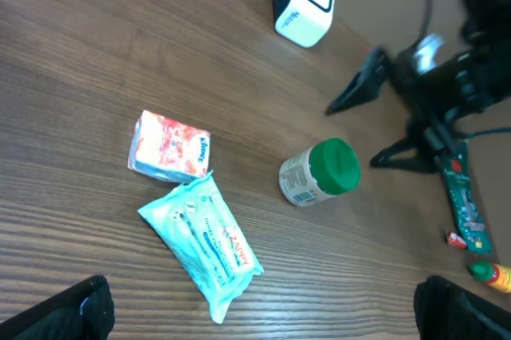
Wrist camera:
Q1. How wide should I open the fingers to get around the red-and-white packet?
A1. 0.072 meters

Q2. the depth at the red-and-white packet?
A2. 0.305 meters

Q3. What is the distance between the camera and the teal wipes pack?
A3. 0.293 meters

